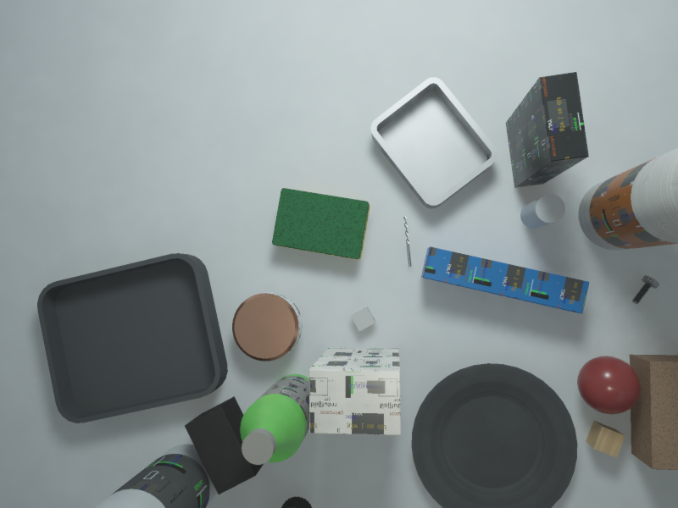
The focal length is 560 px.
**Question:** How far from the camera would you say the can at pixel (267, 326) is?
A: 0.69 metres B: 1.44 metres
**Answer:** A

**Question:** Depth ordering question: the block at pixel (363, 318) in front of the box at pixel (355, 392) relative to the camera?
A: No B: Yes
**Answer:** A

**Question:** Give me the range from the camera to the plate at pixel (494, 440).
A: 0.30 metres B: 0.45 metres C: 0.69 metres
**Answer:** C

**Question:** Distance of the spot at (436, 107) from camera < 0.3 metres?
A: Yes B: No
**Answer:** B

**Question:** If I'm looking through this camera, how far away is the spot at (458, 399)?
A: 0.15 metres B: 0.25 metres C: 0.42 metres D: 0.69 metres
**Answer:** D

